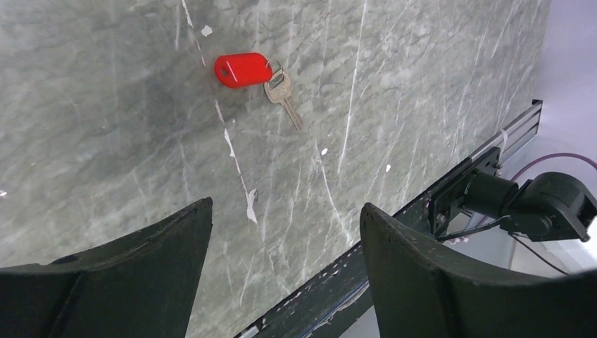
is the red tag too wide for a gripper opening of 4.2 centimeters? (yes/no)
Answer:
No
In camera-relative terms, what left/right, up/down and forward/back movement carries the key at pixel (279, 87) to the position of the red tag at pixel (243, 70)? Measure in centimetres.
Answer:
2 centimeters left, then 0 centimeters up, then 4 centimeters back
